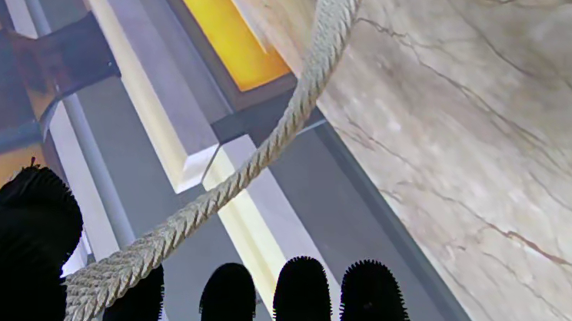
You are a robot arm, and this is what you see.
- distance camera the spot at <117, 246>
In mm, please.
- 386mm
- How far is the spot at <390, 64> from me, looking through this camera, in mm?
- 303mm
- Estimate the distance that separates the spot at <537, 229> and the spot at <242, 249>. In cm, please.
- 22.7cm
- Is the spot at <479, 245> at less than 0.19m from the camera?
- No
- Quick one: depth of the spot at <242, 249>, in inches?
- 15.6in
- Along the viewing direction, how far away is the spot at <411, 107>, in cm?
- 30.7cm
